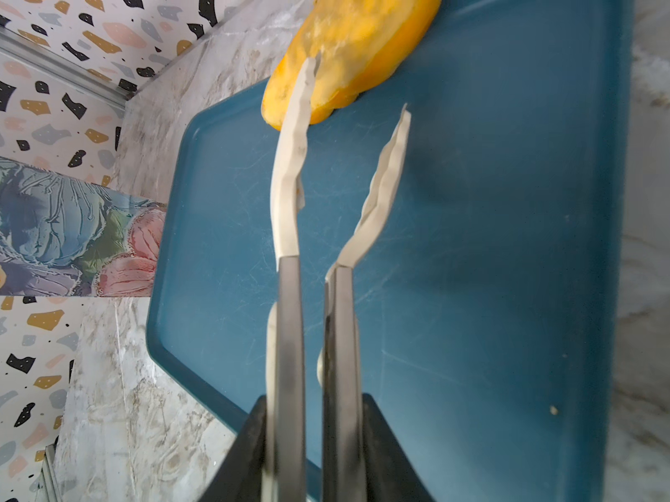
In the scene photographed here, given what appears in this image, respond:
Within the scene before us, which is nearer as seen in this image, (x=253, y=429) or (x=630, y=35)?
(x=253, y=429)

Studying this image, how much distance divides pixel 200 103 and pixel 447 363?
386mm

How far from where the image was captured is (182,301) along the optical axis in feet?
0.966

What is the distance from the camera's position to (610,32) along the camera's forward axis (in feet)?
0.393

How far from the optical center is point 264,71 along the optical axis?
275 mm

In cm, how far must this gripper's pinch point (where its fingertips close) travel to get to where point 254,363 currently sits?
13.4

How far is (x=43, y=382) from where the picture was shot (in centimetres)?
55.0

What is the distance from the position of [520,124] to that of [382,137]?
7.0cm

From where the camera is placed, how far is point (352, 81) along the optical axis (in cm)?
15.7

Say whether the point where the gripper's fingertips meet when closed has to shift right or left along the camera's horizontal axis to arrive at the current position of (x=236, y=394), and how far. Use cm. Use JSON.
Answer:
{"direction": "left", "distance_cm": 7.1}

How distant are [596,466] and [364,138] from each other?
0.172 meters

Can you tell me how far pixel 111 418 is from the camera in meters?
0.376

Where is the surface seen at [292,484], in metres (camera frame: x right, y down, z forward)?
(-0.010, 0.051, 0.065)

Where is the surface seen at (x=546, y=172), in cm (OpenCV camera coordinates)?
(9.0, -3.2, 12.8)

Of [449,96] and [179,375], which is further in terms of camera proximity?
[179,375]

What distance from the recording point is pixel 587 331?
111 millimetres

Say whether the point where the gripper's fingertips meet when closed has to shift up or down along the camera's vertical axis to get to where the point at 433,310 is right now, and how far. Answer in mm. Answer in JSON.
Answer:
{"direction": "up", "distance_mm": 22}

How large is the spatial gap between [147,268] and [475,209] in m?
0.345

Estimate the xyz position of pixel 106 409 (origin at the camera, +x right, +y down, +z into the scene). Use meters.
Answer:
(-0.335, 0.218, 0.392)

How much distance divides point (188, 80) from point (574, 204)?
1.501 feet

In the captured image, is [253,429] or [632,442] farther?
[632,442]

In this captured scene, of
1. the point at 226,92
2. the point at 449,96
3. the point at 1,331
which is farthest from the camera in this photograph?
the point at 1,331

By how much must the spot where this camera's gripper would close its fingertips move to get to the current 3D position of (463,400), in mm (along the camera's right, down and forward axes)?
(65, 13, 38)

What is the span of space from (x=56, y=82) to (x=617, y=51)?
2.718 ft

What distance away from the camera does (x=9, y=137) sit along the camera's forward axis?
48.7 centimetres

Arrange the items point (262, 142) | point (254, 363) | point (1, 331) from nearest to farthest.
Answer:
1. point (254, 363)
2. point (262, 142)
3. point (1, 331)

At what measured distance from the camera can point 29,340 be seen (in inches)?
20.85
